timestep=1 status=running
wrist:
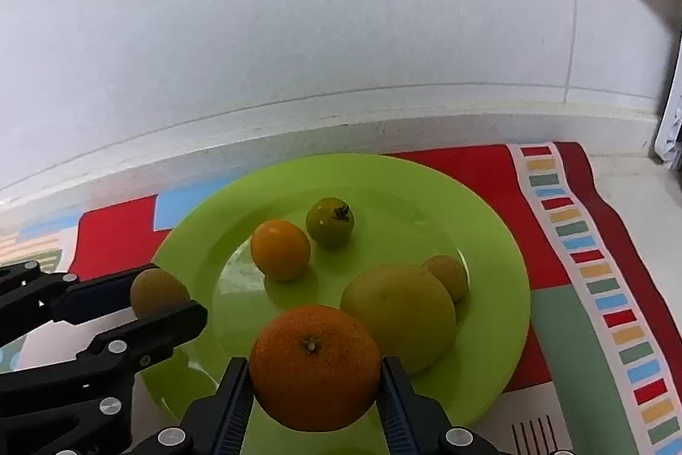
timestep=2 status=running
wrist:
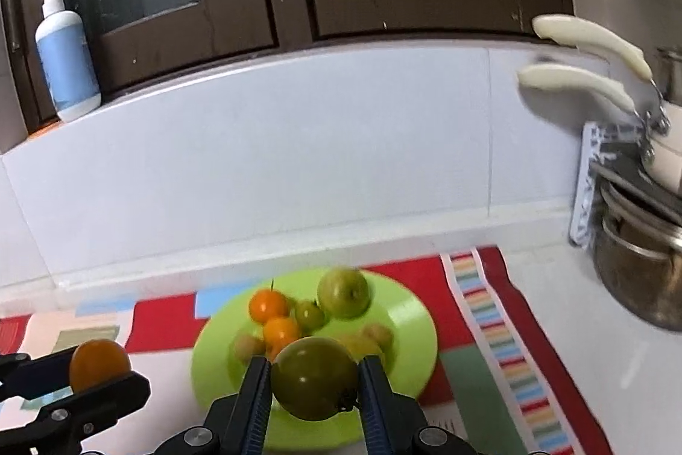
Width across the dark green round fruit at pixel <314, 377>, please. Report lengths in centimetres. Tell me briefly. I'd estimate 2.8 cm.
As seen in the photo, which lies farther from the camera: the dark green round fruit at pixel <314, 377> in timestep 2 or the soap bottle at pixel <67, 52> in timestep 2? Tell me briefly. The farther one is the soap bottle.
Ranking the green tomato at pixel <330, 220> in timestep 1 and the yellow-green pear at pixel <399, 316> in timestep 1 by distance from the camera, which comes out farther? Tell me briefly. The green tomato is further.
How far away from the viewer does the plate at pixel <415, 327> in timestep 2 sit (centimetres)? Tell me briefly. That's 31.8 cm.
